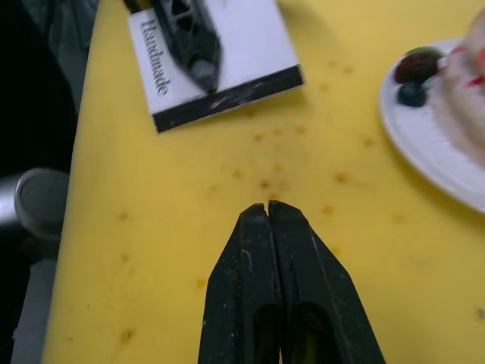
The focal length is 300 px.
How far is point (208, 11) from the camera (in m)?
0.168
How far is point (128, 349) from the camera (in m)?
0.106
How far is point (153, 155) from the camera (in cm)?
14.9
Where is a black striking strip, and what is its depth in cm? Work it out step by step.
Position in the image: (227, 98)
Endpoints: (155, 123), (300, 74)
Size in pixels = √((300 − 155)² + (123 − 74)²) = 153 px
Actual size ≈ 8.1 cm
Distance = focal length × actual size ÷ size in pixels = 300 × 8.1 ÷ 153 = 15.9 cm
